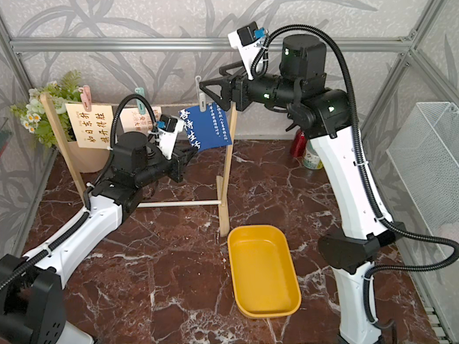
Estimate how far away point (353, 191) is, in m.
0.511
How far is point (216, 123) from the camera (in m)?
0.745
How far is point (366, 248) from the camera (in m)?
0.500
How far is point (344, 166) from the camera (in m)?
0.509
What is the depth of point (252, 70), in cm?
57.6
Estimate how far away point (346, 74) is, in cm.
52.1
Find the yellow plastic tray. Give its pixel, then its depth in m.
(262, 249), 0.945 m
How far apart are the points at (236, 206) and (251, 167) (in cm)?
18.0
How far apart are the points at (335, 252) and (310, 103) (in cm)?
26.4
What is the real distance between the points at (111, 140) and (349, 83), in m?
0.423
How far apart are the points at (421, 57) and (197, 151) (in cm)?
72.1
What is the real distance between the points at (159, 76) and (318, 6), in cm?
51.4
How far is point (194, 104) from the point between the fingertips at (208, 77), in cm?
6.5
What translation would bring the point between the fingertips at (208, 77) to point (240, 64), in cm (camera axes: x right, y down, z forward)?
6.4, -2.3, -1.3
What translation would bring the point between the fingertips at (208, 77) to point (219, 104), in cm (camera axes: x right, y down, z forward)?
1.8, 6.4, -4.5
